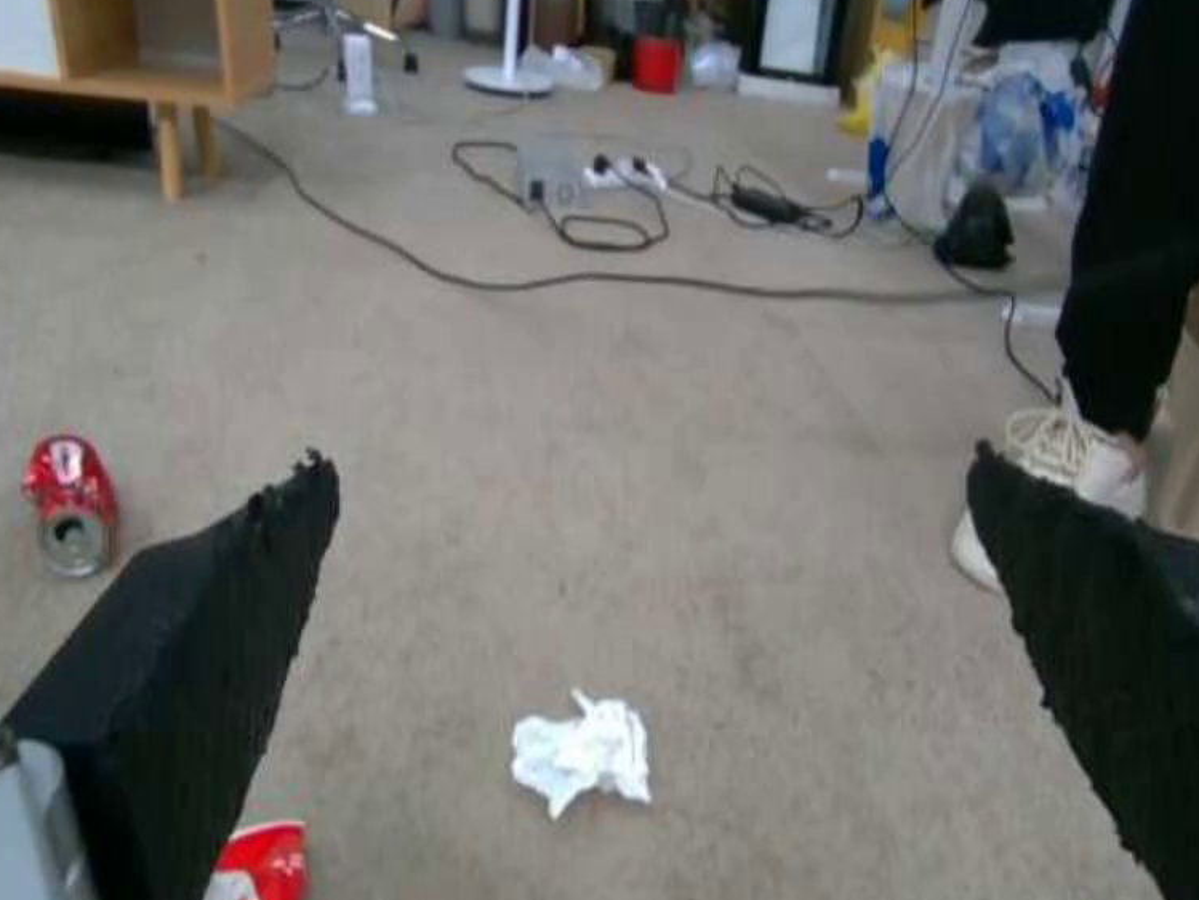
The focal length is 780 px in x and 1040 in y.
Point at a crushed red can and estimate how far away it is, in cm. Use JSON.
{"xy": [69, 502], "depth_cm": 69.3}
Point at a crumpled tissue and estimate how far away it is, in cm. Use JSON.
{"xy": [583, 748], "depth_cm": 60.2}
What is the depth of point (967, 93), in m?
1.904
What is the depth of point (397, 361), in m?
1.106
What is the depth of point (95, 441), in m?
0.869
